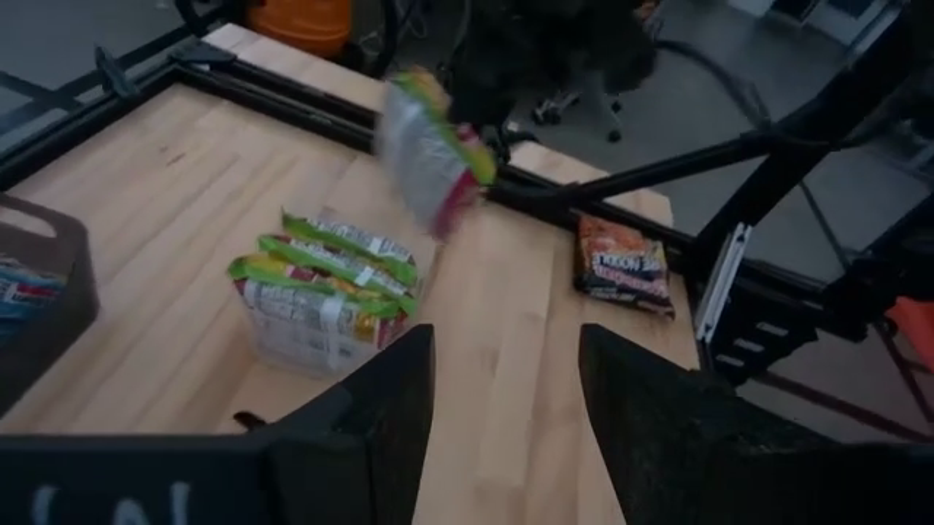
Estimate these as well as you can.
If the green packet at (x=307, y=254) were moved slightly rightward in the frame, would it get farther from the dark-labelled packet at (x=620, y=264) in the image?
No.
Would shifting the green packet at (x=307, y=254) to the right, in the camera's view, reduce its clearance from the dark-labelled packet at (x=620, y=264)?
Yes.
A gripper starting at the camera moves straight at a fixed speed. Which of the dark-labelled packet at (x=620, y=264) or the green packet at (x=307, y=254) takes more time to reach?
The dark-labelled packet.
